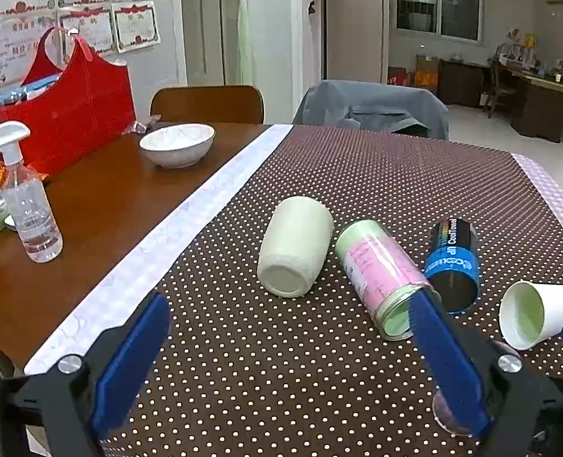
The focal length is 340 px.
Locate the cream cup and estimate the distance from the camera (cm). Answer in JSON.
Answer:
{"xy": [296, 248], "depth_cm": 35.9}

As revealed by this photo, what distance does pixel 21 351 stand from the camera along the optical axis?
29.3 centimetres

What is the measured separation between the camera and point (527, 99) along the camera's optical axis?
2946mm

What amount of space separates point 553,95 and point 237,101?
12.762 ft

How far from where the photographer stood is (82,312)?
1.159ft

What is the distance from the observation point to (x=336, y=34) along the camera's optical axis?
11.244 ft

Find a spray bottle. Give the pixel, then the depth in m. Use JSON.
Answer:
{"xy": [26, 198], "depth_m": 0.392}

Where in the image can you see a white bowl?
[177,144]

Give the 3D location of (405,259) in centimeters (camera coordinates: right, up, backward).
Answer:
(12.5, -3.2, -33.1)

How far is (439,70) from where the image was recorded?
163.16 inches

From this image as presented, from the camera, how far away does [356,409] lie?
26.0 centimetres

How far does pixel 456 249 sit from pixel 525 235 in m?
0.235

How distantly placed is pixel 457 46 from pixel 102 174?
524.5 centimetres

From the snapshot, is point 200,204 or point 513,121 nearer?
point 200,204

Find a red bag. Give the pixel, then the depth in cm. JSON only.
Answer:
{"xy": [75, 110], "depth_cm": 73.5}

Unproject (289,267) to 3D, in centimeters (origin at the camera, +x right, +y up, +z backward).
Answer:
(0.8, -4.1, -34.9)

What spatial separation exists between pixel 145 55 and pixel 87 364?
4.913 ft

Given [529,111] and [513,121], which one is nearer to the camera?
[529,111]

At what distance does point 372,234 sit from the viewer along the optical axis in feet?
1.209

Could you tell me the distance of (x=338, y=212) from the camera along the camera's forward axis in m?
0.531

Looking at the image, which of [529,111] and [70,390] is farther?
[529,111]
